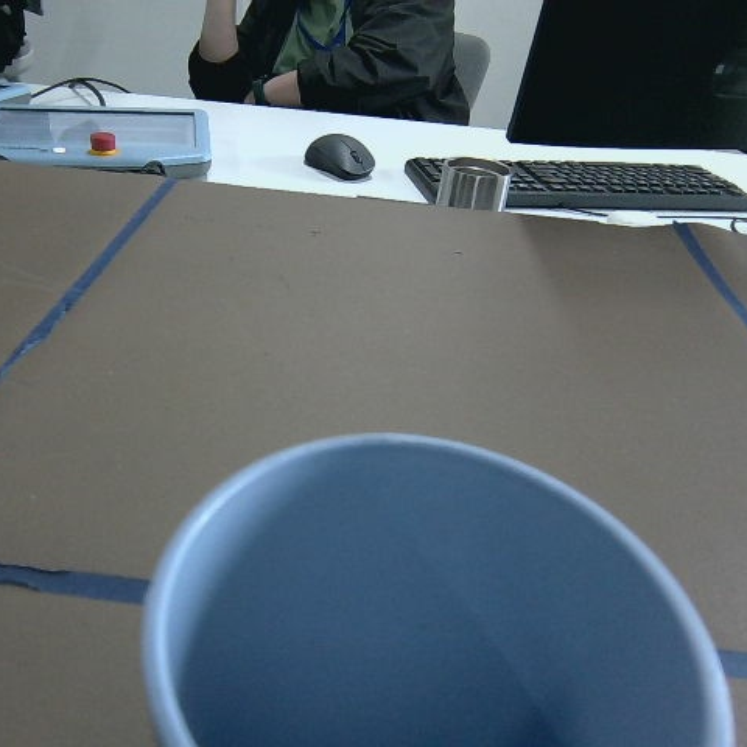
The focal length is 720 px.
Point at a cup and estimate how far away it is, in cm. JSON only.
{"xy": [478, 561], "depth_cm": 14.5}
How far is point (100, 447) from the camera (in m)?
0.30
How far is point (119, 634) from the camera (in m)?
0.22
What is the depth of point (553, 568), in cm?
13.5
